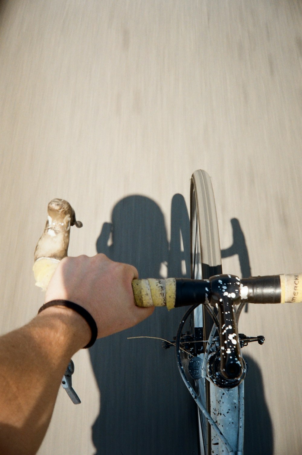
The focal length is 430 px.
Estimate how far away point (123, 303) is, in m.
0.500
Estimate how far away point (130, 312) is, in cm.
50.9
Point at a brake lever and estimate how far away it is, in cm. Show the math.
Location: (69, 383)
Opposite edges: (70, 361), (74, 404)
Apparent span = √((74 − 70)² + (404 − 361)²) = 43 px
Physical span ≈ 6.8 cm
Depth = focal length × physical span ÷ apparent span = 430 × 6.8 ÷ 43 = 68.0 cm
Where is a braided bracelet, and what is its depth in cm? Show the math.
Location: (79, 312)
Opposite edges: (51, 300), (97, 332)
Apparent span = √((97 − 51)² + (332 − 300)²) = 56 px
Physical span ≈ 6.1 cm
Depth = focal length × physical span ÷ apparent span = 430 × 6.1 ÷ 56 = 46.8 cm
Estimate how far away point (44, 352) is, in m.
0.431
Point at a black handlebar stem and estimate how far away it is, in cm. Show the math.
Location: (228, 324)
Opposite edges: (223, 275), (232, 379)
Apparent span = √((232 − 223)² + (379 − 275)²) = 104 px
Physical span ≈ 11.6 cm
Depth = focal length × physical span ÷ apparent span = 430 × 11.6 ÷ 104 = 48.0 cm
